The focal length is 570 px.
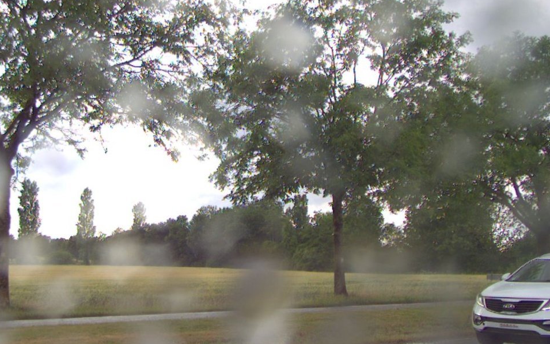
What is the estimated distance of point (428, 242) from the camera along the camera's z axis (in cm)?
8325

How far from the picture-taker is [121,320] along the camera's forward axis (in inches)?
475

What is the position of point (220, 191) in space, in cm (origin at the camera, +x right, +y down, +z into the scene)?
(-225, 75, 2330)

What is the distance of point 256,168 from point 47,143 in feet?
27.7

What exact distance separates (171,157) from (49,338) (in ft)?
21.9

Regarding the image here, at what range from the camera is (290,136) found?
20062mm

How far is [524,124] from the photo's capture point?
3224cm

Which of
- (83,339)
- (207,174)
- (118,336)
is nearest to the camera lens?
(83,339)

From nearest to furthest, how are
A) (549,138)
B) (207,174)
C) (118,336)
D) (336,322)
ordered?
(118,336), (336,322), (207,174), (549,138)

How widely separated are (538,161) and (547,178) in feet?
2.96

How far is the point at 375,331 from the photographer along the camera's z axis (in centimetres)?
1132

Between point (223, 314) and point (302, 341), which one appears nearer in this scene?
point (302, 341)

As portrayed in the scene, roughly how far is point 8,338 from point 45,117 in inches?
420

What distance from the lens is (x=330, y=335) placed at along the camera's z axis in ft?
34.5

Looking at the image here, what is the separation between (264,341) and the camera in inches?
387

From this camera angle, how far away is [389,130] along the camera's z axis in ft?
71.8

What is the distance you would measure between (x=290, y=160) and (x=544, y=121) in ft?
59.5

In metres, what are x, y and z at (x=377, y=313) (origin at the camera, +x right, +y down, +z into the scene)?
(2.68, 3.63, 15.45)

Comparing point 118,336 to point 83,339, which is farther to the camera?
point 118,336

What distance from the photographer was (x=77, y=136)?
20822 millimetres

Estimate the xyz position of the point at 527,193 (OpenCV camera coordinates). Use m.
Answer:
(12.32, 1.19, 30.93)

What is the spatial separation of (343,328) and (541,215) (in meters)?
22.1

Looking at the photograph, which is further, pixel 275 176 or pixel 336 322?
pixel 275 176
